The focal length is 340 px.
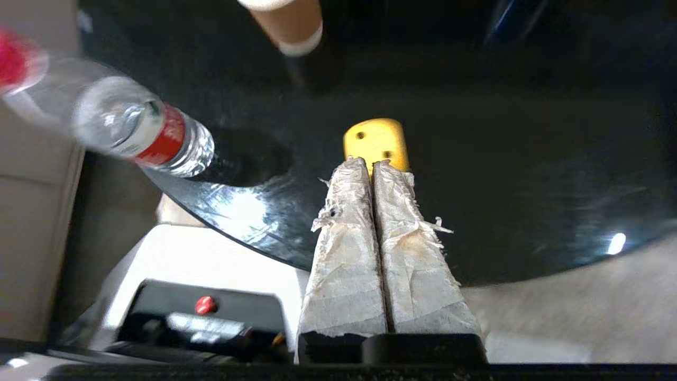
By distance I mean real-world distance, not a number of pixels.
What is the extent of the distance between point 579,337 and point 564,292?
0.085 metres

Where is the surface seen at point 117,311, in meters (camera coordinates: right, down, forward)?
(-0.409, 0.218, 0.625)

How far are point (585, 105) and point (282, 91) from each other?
316 mm

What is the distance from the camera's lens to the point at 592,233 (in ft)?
0.992

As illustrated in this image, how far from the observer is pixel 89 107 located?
0.777ft

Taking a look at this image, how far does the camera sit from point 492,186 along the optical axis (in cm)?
32.6

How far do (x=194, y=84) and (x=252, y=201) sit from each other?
0.569 ft

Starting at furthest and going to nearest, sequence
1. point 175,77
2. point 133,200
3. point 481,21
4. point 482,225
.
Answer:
point 133,200
point 175,77
point 481,21
point 482,225

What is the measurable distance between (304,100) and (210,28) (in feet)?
0.564

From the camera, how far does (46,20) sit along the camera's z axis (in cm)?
67.2

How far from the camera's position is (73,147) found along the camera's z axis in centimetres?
74.6

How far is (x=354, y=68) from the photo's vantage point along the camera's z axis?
0.384 meters

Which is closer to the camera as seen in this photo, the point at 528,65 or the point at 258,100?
the point at 528,65

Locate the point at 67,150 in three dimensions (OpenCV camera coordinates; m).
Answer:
(-0.589, -0.095, 0.734)

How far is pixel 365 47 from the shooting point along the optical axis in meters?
0.386

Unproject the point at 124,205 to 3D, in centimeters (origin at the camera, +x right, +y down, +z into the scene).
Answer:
(-57.8, 3.3, 91.1)

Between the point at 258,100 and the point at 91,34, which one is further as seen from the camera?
the point at 91,34

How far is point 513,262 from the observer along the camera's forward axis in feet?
1.011

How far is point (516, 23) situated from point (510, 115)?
0.105 metres

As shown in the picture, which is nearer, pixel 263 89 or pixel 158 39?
pixel 263 89

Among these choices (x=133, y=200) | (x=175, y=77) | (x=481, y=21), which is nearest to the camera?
(x=481, y=21)

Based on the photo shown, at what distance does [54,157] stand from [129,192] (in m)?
0.224

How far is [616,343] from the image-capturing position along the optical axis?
637 mm
